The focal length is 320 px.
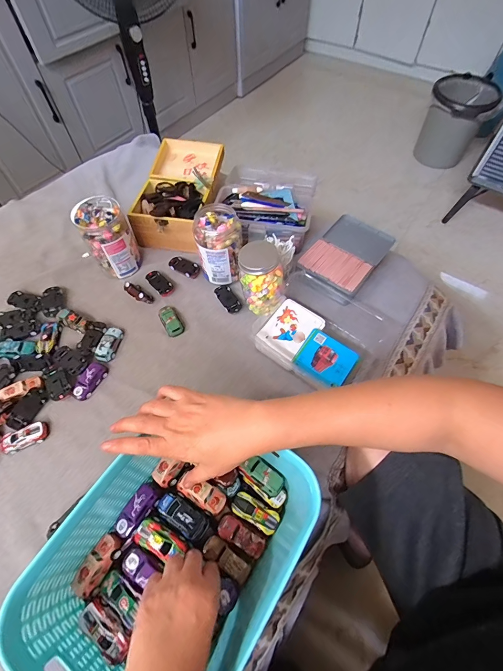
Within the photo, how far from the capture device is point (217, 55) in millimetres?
1600

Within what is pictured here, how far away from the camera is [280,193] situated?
654 millimetres

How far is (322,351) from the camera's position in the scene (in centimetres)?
49.8

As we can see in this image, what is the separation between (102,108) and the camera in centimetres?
137.3

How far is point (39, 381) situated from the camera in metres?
0.517

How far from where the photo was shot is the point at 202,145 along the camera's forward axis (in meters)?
0.715

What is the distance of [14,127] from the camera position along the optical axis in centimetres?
106.4

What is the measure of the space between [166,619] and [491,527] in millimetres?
406

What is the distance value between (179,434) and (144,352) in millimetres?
261

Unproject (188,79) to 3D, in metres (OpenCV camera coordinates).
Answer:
(-0.306, -1.250, 1.558)

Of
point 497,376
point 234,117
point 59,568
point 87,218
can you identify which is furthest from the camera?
point 234,117

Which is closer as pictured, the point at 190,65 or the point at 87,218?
the point at 87,218

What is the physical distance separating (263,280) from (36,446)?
0.427 meters

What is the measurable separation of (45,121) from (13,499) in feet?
4.280

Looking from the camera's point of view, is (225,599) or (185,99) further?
(185,99)

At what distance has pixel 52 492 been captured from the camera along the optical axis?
0.449 meters

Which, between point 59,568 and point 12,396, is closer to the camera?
point 59,568

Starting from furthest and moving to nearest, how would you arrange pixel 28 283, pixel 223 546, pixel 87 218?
pixel 28 283 → pixel 87 218 → pixel 223 546

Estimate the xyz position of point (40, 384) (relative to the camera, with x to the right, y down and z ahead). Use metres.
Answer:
(-0.340, 0.079, 0.514)

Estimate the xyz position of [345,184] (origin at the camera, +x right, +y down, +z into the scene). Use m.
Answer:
(0.428, -0.688, 1.458)

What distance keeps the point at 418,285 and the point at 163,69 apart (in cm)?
153.4

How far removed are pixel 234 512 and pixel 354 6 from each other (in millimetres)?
2589

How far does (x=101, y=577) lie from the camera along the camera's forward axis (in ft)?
1.180
